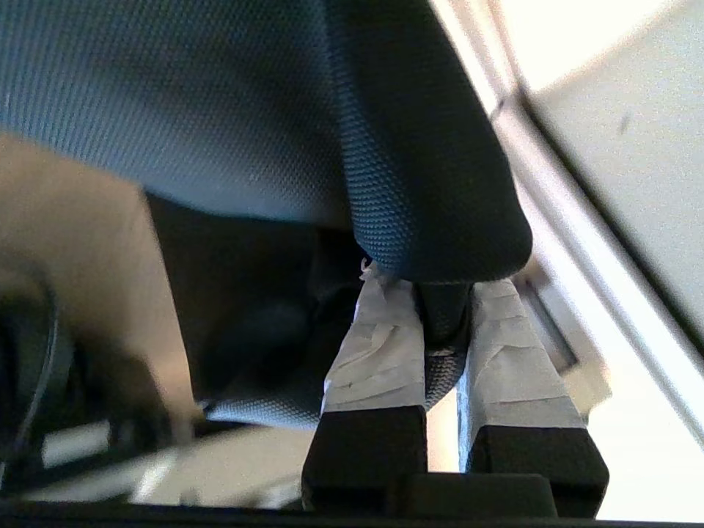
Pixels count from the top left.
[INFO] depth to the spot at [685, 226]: 0.505 metres
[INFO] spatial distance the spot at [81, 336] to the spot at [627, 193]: 0.799 metres
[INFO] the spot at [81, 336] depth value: 0.767 metres
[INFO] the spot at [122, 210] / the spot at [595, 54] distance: 0.614 metres
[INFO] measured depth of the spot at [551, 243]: 0.558 metres
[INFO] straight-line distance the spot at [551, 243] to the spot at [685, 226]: 0.144 metres
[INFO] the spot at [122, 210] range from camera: 0.584 metres
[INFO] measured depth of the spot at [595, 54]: 0.585 metres
